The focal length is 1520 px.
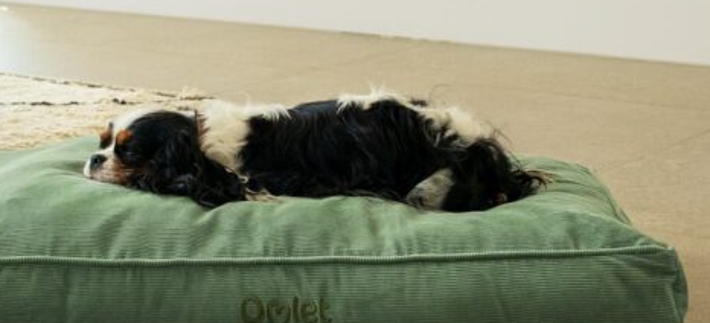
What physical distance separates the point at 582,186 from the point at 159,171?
0.68 metres

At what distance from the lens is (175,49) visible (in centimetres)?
483

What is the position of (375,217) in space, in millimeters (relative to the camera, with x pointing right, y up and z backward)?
(28, -77, -2092)

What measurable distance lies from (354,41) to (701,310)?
2.94 metres

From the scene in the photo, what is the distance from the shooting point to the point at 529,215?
6.74ft

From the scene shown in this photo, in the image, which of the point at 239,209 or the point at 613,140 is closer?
the point at 239,209

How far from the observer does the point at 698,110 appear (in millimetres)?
4034

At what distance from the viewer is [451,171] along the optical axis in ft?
7.61

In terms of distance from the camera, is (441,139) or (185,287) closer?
(185,287)

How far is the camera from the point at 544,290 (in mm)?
1934

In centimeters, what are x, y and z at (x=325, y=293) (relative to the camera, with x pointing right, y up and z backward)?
(-4, -17, -192)

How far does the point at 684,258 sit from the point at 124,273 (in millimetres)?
1097

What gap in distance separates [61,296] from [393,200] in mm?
602

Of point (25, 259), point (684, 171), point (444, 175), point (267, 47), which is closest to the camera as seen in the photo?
point (25, 259)

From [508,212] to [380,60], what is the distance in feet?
8.83

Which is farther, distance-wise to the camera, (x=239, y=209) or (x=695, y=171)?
(x=695, y=171)

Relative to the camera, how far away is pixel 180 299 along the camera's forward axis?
190 centimetres

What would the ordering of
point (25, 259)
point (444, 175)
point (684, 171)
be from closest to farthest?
1. point (25, 259)
2. point (444, 175)
3. point (684, 171)

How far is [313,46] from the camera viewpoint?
497cm

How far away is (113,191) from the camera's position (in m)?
2.12

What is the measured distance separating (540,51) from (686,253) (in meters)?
2.46

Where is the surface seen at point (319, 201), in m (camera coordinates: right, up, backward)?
(-0.05, -0.06, -2.13)

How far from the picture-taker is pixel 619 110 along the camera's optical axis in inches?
157
